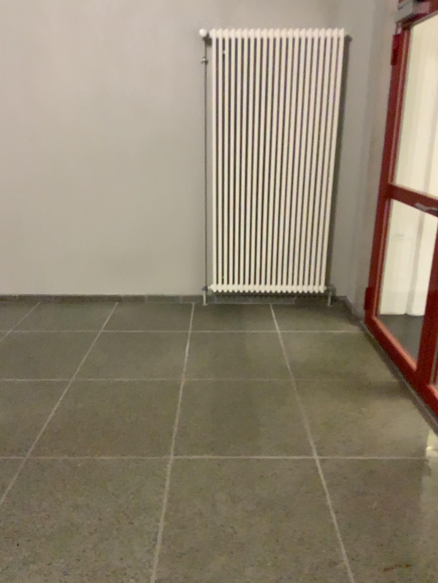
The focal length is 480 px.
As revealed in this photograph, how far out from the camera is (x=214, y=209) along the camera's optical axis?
3.87m

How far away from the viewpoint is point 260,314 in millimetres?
3936

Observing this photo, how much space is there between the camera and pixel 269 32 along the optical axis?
348 centimetres

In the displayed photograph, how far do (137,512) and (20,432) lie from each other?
853 millimetres

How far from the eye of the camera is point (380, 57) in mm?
3250

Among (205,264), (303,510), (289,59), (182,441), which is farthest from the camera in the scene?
(205,264)

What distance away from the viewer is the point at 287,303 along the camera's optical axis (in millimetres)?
4137

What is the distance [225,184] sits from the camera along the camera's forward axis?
3816mm

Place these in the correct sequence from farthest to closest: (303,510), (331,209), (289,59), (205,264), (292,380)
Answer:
(205,264), (331,209), (289,59), (292,380), (303,510)

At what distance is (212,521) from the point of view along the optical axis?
1.86m

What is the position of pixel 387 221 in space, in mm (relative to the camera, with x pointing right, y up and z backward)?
(1321, 500, -3725)

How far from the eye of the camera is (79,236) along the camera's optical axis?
13.4 feet

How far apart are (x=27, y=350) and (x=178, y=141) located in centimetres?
196

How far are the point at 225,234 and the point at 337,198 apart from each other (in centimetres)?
94

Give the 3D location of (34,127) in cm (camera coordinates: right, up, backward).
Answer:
(-146, 125, -380)

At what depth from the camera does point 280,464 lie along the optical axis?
2.18 m

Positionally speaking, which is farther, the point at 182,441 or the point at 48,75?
the point at 48,75

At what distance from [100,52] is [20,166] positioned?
1.11 meters

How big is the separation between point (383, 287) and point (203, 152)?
1.82 meters

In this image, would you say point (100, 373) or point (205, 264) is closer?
point (100, 373)

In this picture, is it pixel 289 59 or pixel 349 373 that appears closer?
pixel 349 373

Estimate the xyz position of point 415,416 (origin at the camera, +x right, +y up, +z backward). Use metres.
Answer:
(1.04, -0.70, -2.53)

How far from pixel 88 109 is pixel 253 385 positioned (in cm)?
248
